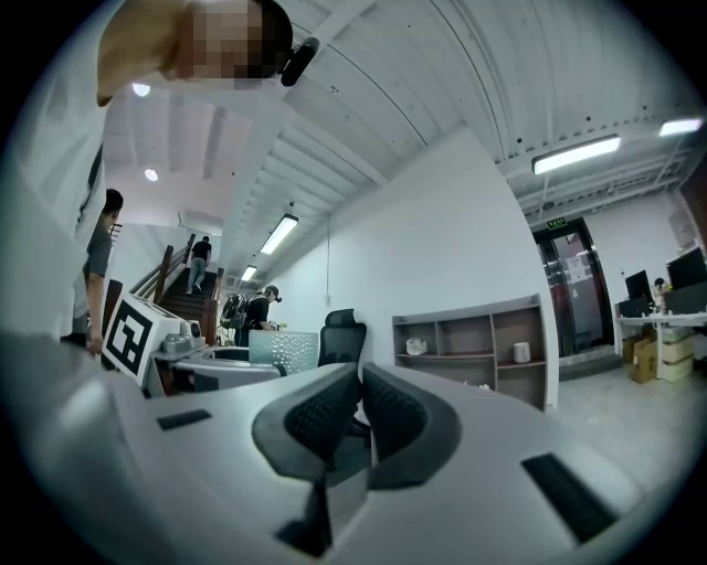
Figure out the depth difference between the point at (313, 275) and the closer shelf at (477, 344)
(in meters) Roughly is fine. Number only. 1.5
depth from camera for the point at (446, 308)
(in meters) Roughly is fine. Number only. 1.0
Is the point at (243, 276) further back in the scene than the point at (264, 216)? yep
Who's farther from the camera here, the point at (236, 375) or the point at (497, 383)? point at (497, 383)
How much distance separates the camera from the point at (255, 183), in meters? Roughly is fine. Number only. 1.7
The point at (313, 275) from the shelf at (477, 344), distance, in meters? Roughly is fine. Number only. 2.1
